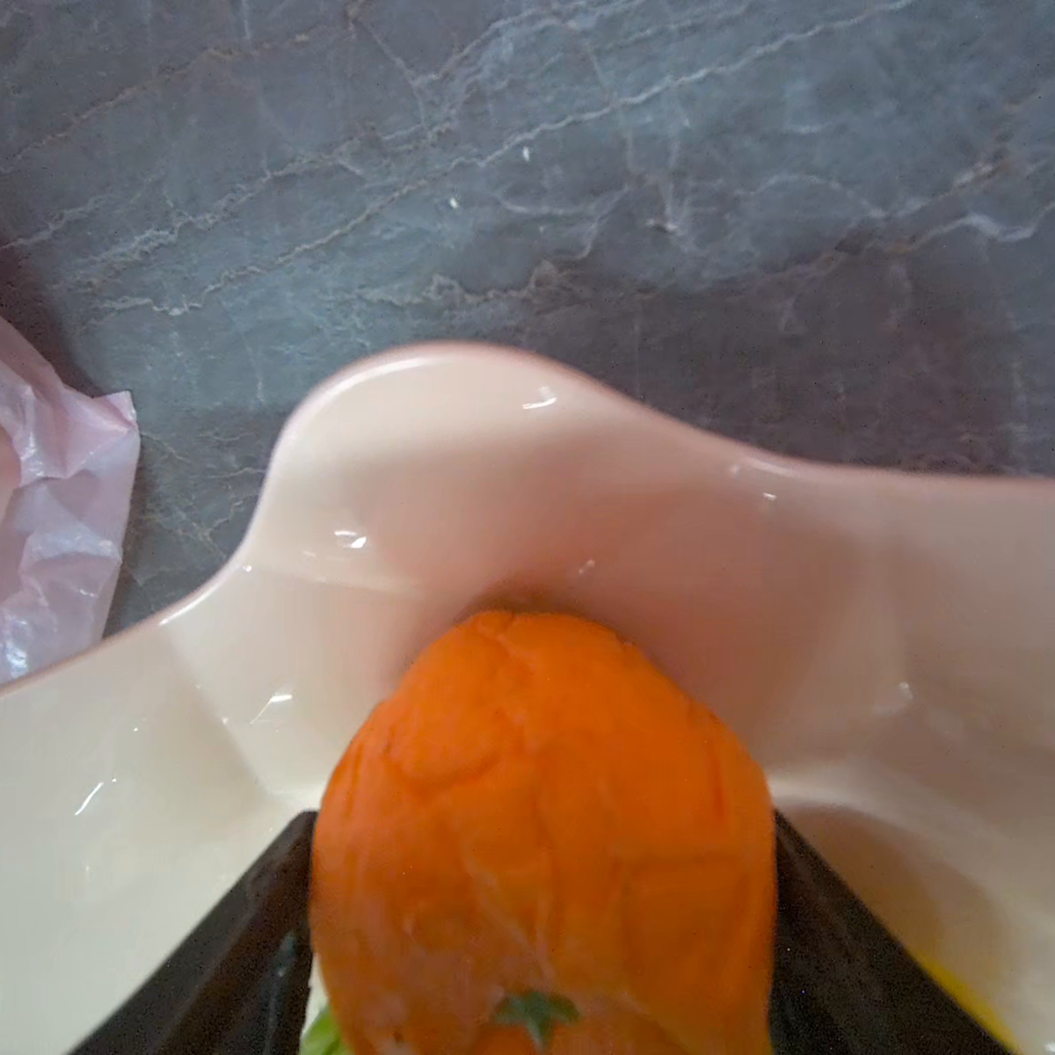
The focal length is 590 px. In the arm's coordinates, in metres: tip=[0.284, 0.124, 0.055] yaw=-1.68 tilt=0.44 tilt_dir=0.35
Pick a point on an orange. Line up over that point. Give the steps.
Orange: pixel (546, 822)
Where the gripper would land: (520, 851)
Gap right in the picture: about 0.009 m
Gap up in the picture: about 0.019 m
Picture right, in the arm's axes = (cos(yaw), sin(yaw)) = (cos(-1.68), sin(-1.68)) = (-0.109, -0.994)
Picture up, in the arm's axes = (-sin(yaw), cos(yaw)) = (0.994, -0.109)
Move = gap right * picture right + gap up * picture up = 0.009 * (-0.109, -0.994) + 0.019 * (0.994, -0.109) = (0.018, -0.011) m
Target = tip + move = (0.284, 0.124) + (0.018, -0.011) = (0.302, 0.113) m
Length of the move = sqrt(0.018^2 + (-0.011)^2) = 0.021 m
Lined up before moving (within 0.02 m)? 0.021 >= 0.02, so no
